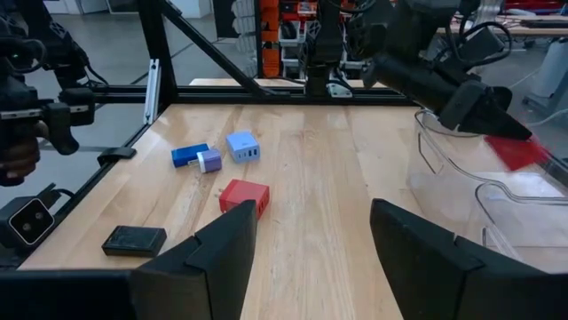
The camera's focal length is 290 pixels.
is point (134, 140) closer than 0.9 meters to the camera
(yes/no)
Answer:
Yes
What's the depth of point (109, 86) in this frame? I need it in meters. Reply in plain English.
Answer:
I'd estimate 0.739 meters.
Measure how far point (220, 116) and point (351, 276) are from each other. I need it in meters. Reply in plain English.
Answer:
About 0.452 meters.
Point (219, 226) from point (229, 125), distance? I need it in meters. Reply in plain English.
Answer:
I get 0.543 meters.
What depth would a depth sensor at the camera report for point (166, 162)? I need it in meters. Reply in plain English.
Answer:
Somewhere near 0.493 meters.
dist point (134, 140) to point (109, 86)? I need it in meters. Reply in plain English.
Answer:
Best guess: 0.287 meters.
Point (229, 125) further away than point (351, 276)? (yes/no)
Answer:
Yes
